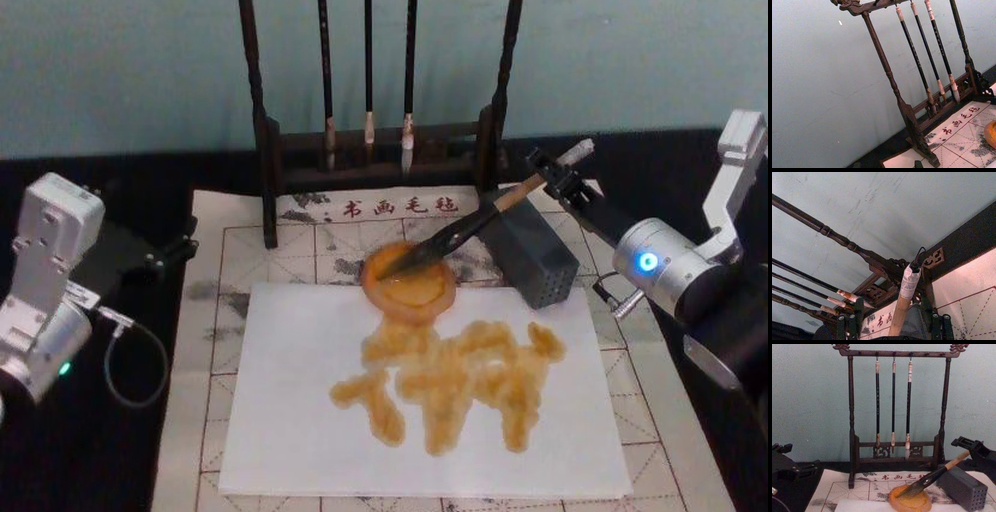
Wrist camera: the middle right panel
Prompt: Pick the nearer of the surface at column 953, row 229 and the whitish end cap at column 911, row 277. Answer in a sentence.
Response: When the surface at column 953, row 229 and the whitish end cap at column 911, row 277 are compared by distance to the camera, the closer is the whitish end cap at column 911, row 277.

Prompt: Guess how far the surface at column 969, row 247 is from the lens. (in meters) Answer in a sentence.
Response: The surface at column 969, row 247 is at a depth of 0.26 meters.

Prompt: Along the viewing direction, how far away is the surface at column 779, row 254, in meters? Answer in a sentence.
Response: From the lens, the surface at column 779, row 254 is about 0.44 meters away.

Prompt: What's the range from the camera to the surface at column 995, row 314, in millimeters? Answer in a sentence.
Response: The surface at column 995, row 314 sits 180 millimeters from the camera.

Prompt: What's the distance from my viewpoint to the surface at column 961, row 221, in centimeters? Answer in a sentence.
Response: The z-distance from the camera to the surface at column 961, row 221 is 30 centimeters.

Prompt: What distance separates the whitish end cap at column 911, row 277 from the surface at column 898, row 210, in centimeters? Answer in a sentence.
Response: Going straight from the whitish end cap at column 911, row 277 to the surface at column 898, row 210 covers 19 centimeters.

